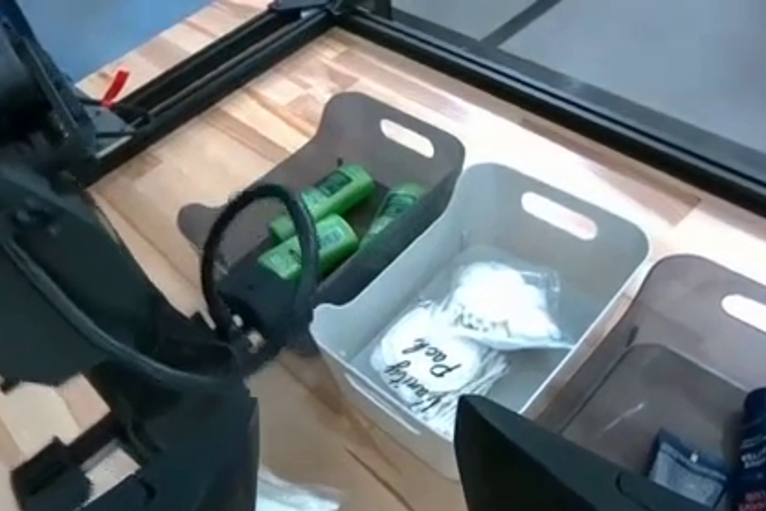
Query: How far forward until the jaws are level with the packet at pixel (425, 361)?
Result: Projected onto the approach axis, the distance from the fingertips to the packet at pixel (425, 361) comes to 0.276 m.
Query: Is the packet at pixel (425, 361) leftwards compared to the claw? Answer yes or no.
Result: no
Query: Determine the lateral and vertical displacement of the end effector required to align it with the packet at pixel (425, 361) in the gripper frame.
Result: The sideways and vertical offset from the gripper's axis to the packet at pixel (425, 361) is 0.063 m to the right and 0.106 m down.
